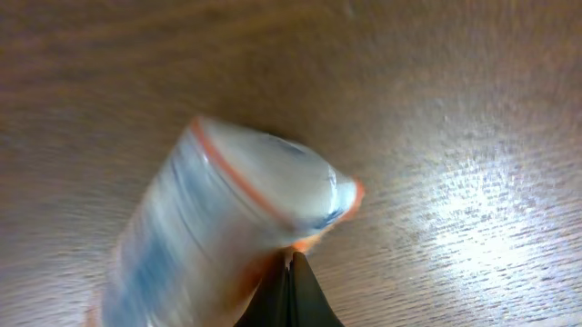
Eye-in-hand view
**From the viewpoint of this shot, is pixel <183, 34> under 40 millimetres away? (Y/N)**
N

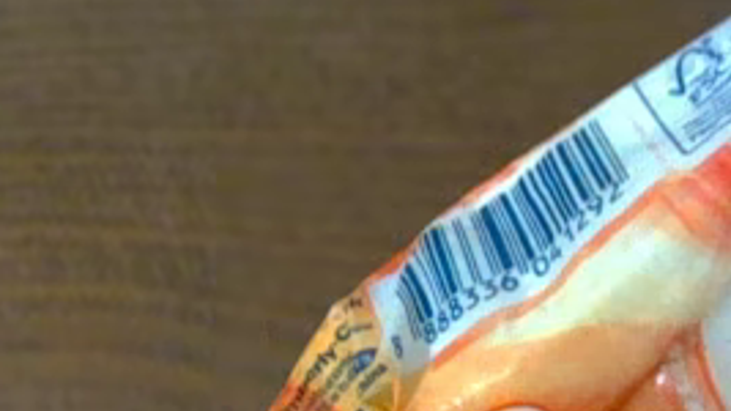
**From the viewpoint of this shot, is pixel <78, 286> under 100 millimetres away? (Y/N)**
N

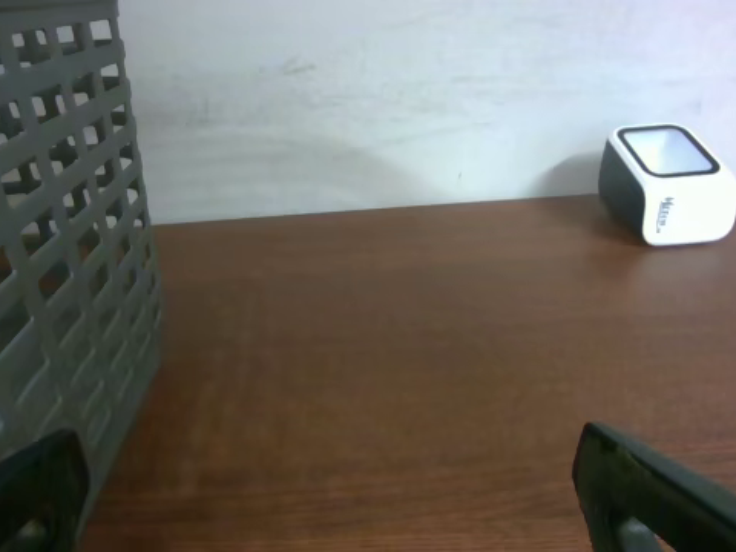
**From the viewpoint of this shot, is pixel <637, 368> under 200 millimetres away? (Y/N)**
N

